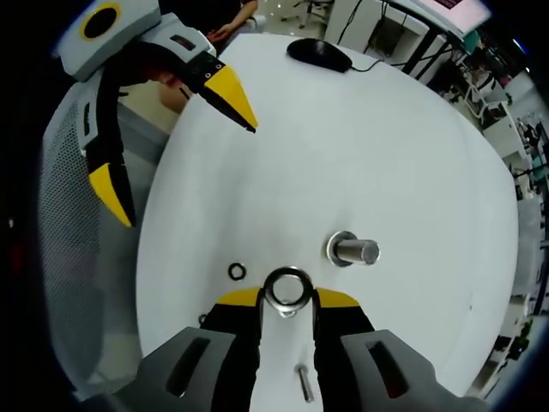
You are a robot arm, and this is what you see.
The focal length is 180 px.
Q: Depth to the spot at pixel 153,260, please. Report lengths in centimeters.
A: 16.9 centimeters
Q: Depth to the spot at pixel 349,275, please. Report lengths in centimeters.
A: 17.7 centimeters
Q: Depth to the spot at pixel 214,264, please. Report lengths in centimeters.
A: 17.3 centimeters
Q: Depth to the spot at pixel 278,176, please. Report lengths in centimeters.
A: 19.1 centimeters
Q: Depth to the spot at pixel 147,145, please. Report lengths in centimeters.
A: 17.4 centimeters
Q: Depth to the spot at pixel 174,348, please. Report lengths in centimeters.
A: 4.1 centimeters
